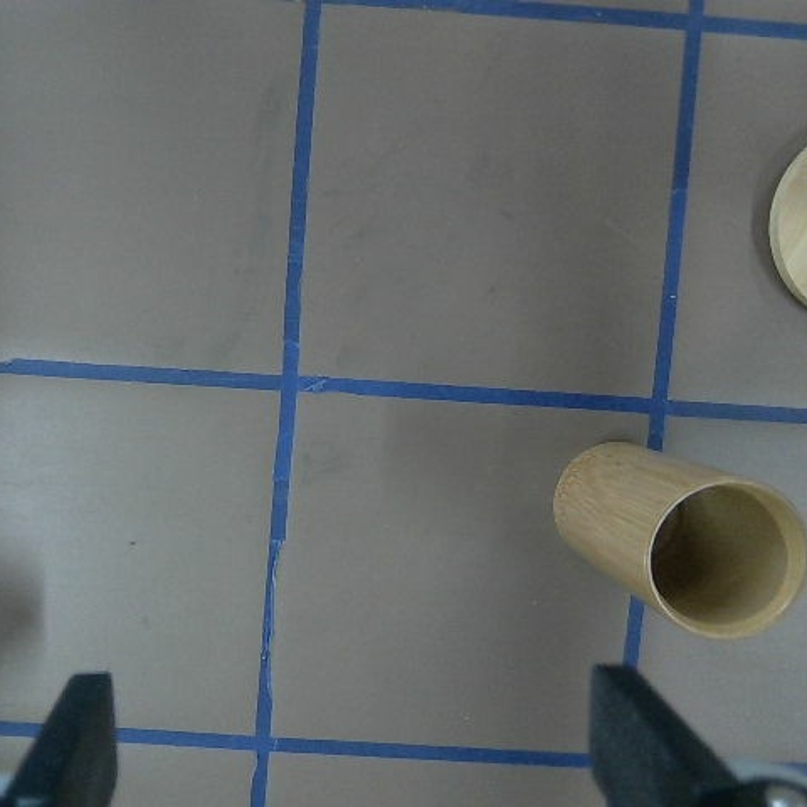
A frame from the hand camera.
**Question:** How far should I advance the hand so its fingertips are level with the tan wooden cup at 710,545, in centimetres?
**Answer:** 28.9 centimetres

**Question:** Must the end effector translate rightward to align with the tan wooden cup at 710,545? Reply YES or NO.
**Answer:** YES

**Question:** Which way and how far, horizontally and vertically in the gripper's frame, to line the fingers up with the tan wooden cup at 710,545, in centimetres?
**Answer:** right: 23.2 centimetres and down: 5.7 centimetres

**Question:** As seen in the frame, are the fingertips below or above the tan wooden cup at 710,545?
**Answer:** below

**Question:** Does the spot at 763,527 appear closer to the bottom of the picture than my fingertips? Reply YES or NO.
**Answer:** NO

